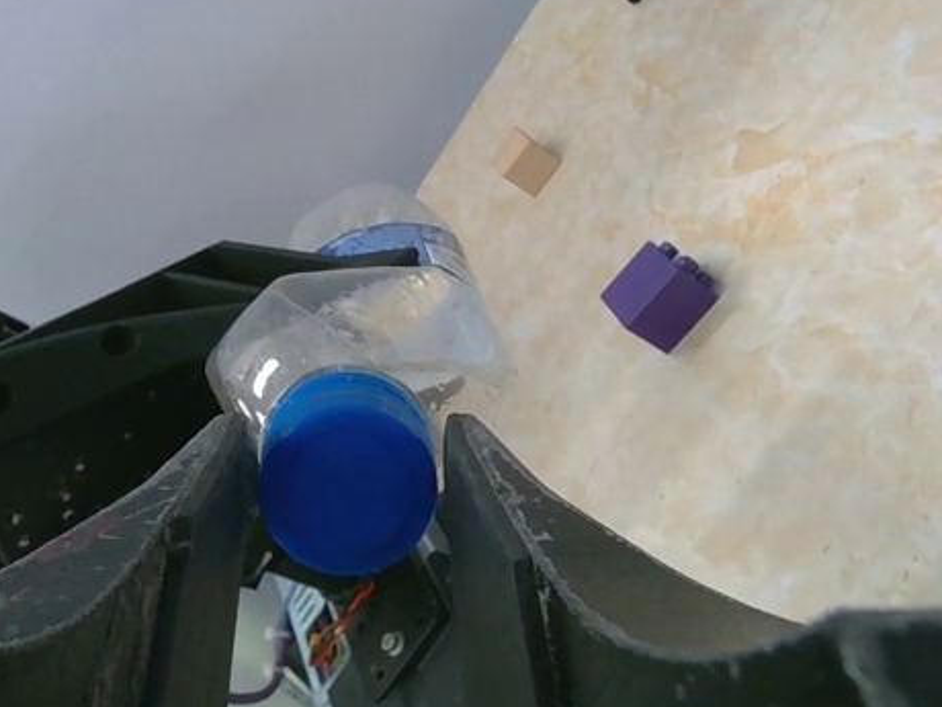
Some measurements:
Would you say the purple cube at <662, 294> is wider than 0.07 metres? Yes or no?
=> no
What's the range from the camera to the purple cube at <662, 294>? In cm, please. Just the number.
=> 42.1
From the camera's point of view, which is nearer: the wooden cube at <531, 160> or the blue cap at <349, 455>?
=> blue cap
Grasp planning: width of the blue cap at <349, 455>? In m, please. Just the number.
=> 0.026
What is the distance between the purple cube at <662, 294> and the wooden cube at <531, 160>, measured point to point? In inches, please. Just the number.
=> 7.8
